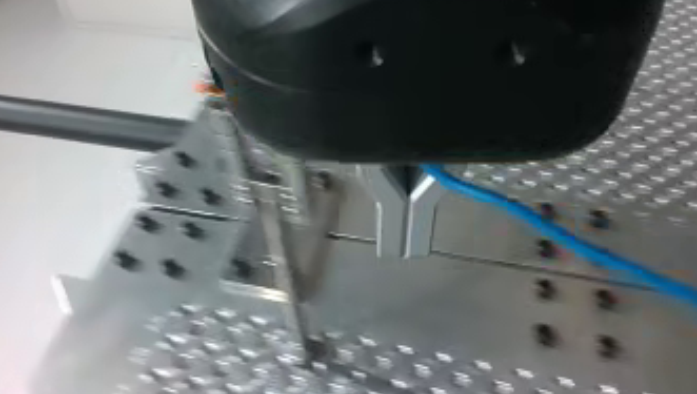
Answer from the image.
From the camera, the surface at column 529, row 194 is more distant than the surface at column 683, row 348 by 3.2 inches.
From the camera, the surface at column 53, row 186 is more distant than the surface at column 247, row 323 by 44.1 inches.
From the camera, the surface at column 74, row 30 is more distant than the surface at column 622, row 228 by 58.4 inches.
